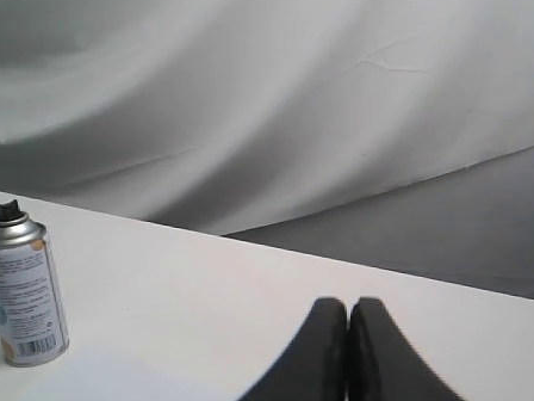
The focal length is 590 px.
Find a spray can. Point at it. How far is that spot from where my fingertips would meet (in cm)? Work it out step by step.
Where the fingertips would meet: pixel (348, 371), depth ≈ 12.0 cm
Spray can: pixel (16, 253), depth ≈ 53.5 cm
Ahead = object depth - fingertip depth = 53.5 - 12.0 = 41.5 cm
Right of the fingertips ≈ -29.4 cm
Down from the fingertips ≈ 0.9 cm
Distance = √(ahead² + right² + down²) = √(41.5² + (-29.4)² + 0.9²) = 50.9 cm
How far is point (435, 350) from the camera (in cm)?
59.4
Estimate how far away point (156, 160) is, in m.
1.181
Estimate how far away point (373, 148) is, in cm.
98.3
